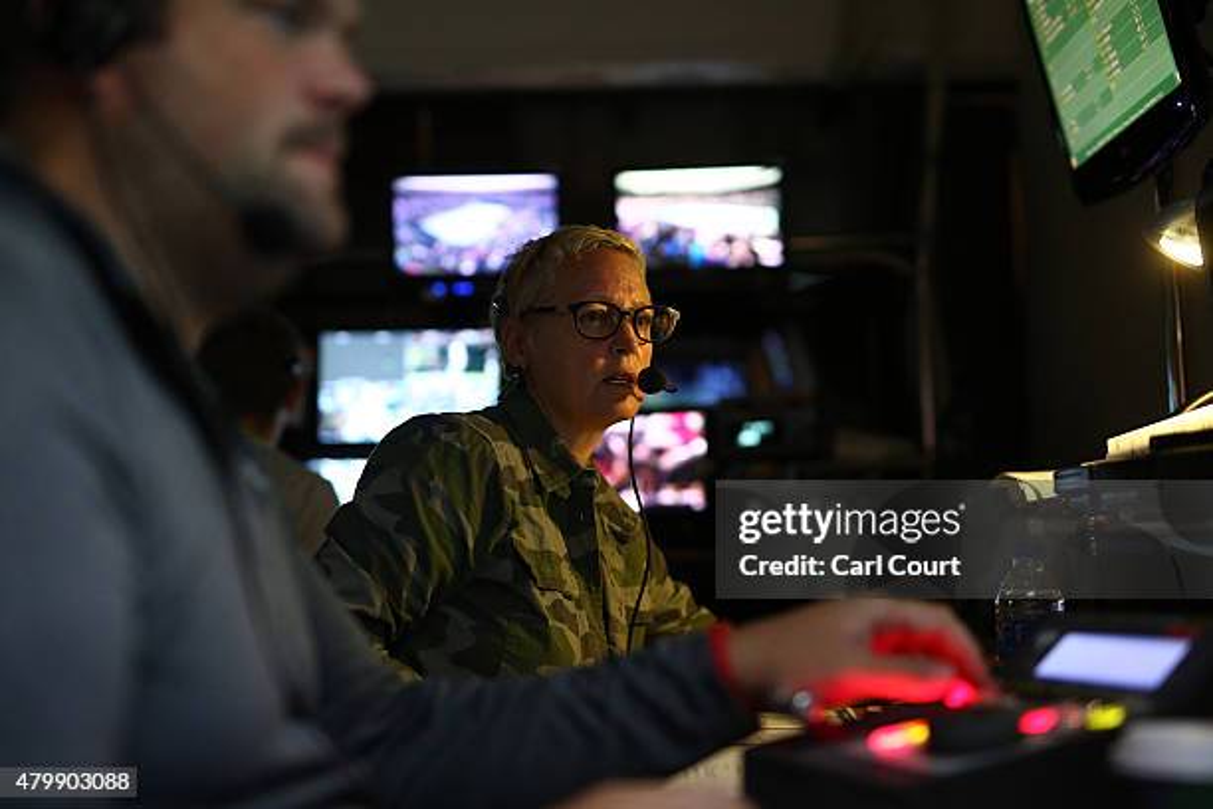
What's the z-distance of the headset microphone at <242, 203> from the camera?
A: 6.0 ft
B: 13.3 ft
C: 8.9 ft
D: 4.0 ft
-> D
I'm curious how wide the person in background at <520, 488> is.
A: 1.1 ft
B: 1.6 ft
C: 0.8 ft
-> B
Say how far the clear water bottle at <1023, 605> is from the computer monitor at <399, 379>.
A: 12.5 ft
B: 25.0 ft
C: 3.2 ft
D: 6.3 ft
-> D
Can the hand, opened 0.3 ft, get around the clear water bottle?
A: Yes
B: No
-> A
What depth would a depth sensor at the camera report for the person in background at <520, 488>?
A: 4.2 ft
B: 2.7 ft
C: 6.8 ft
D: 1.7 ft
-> C
